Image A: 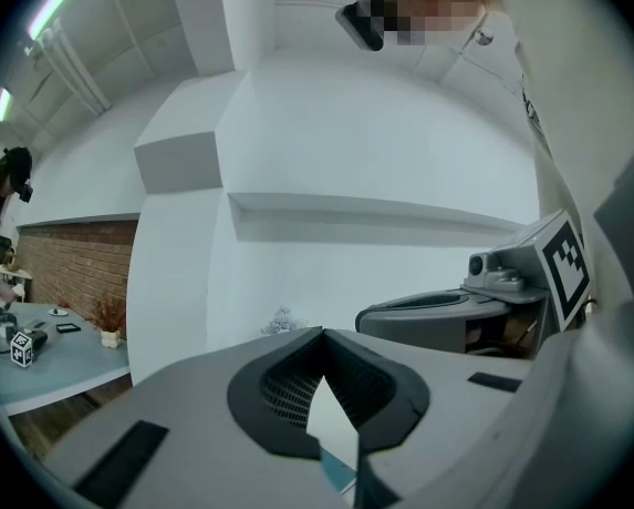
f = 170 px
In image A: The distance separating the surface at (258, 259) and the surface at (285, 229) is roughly 18 centimeters.
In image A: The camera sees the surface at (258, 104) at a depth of 64 centimeters.
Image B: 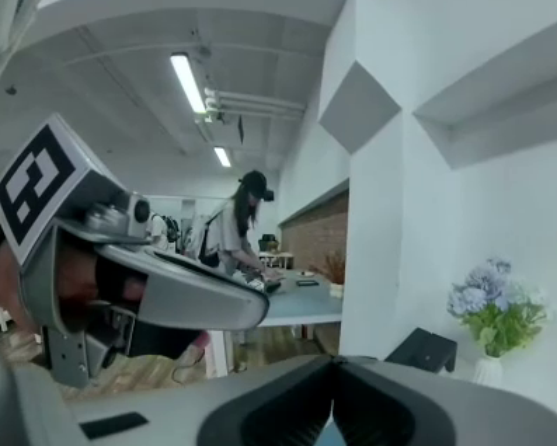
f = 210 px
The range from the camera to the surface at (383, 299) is 53 centimeters.
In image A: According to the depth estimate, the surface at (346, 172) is 62 centimeters from the camera.
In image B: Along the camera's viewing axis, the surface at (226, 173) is 478 centimeters out.
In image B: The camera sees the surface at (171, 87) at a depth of 270 centimeters.
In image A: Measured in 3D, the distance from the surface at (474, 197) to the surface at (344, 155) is 78 centimeters.
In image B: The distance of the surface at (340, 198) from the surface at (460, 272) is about 114 centimeters.
